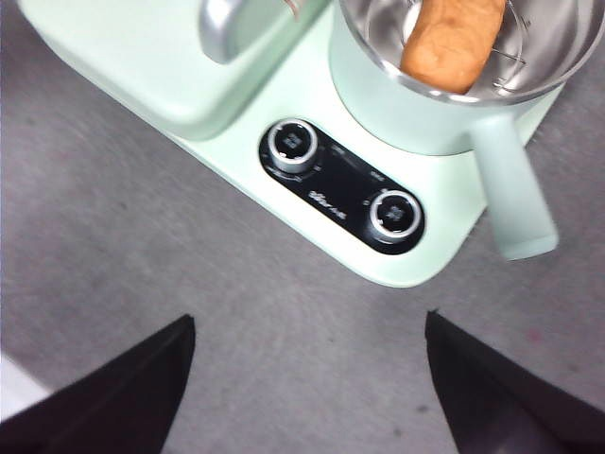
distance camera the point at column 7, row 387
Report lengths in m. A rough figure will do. In camera coordinates, the point at column 7, row 387 has a depth of 0.32m.
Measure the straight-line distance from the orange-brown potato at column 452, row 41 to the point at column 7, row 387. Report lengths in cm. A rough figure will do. The distance of the orange-brown potato at column 452, row 41 from the point at column 7, row 387 is about 39cm.
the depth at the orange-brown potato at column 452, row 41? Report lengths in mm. Relative to the camera, the orange-brown potato at column 452, row 41 sits at a depth of 239mm.
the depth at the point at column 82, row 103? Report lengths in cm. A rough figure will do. The camera is separated from the point at column 82, row 103 by 37cm.
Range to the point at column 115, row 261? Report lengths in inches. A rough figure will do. The estimated depth of the point at column 115, row 261 from the camera is 14in.
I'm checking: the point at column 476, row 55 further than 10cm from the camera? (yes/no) yes
